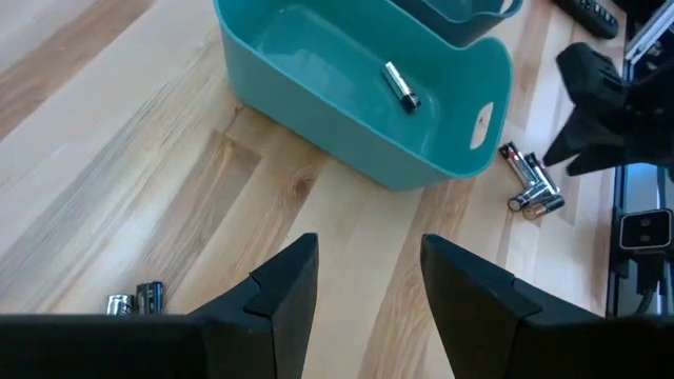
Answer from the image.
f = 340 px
In the wrist view, how should the gripper be shifted to sit in line with the silvery battery located at (120, 301)?
Answer:
13.9 cm to the left; 7.1 cm down
Along the approach direction, how far must the gripper still advance to reach the dark cylindrical battery located at (551, 204)?
Answer:
23.8 cm
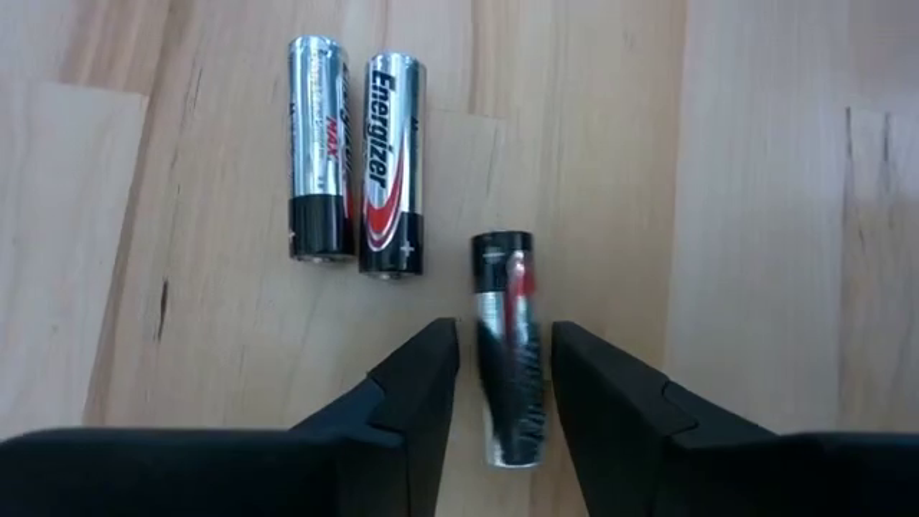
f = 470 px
In the wrist view, how should the gripper be shifted to sit in line with the silver-and-black battery located at (503, 249)?
Answer:
0.3 cm to the left; 2.8 cm up
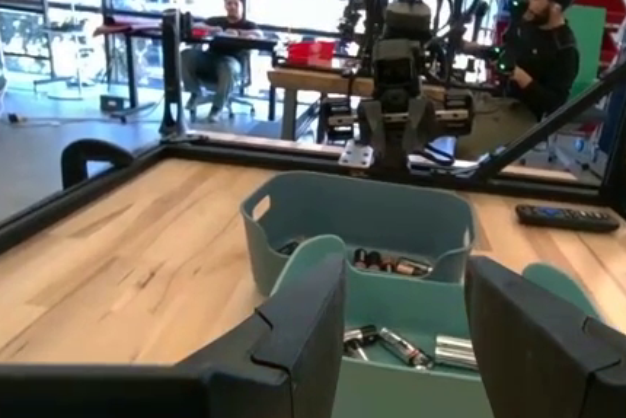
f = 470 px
In the wrist view, how should the gripper be shifted to sit in line with the teal plastic bin located at (412, 411)?
Answer:
1.5 cm to the right; 14.1 cm down
